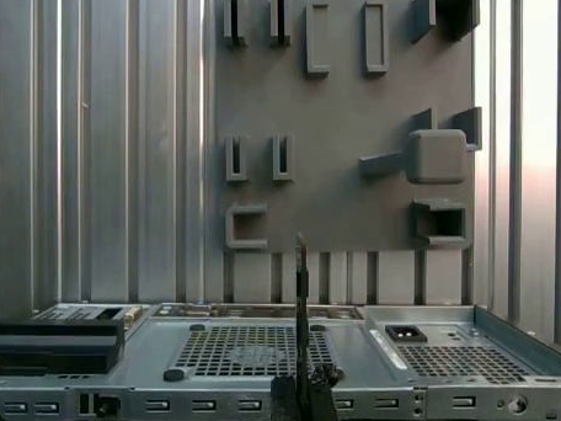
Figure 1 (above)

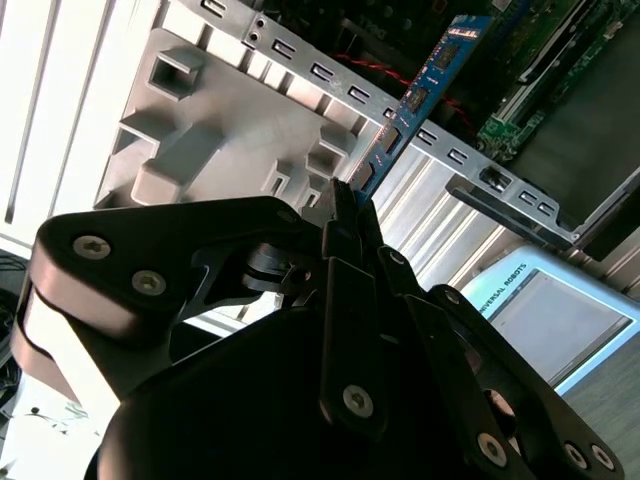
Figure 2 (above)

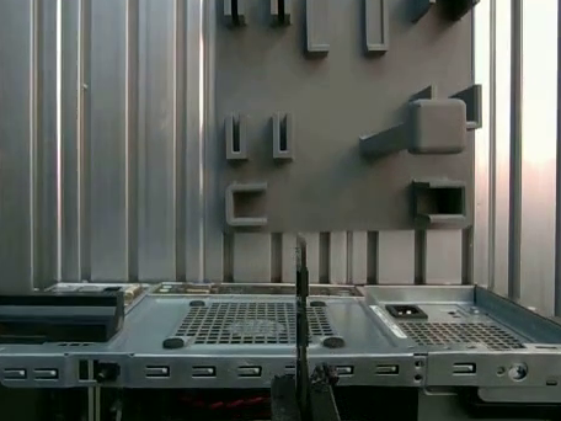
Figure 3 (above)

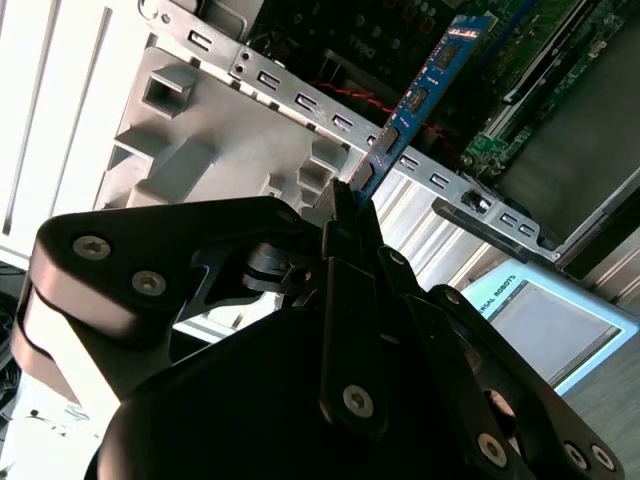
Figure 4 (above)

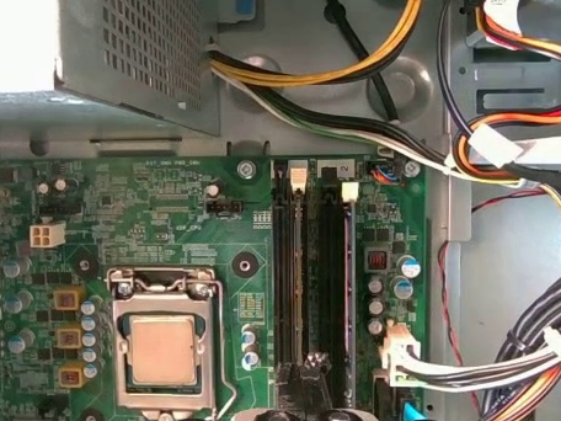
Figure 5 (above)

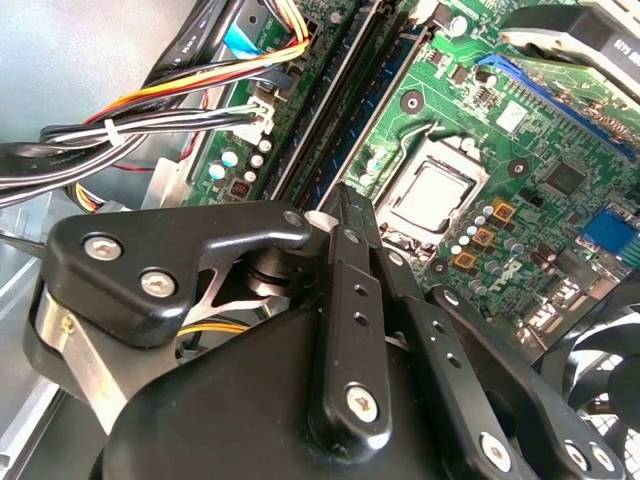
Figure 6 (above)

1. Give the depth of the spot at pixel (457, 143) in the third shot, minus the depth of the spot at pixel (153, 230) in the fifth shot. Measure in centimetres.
3.5 centimeters
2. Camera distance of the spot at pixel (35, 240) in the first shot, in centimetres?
39.6 centimeters
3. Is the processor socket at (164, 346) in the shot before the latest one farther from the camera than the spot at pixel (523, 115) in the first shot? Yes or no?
no
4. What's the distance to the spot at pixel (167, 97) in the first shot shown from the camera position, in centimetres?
39.3 centimeters
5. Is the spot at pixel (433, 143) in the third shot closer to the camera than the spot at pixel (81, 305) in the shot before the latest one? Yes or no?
no
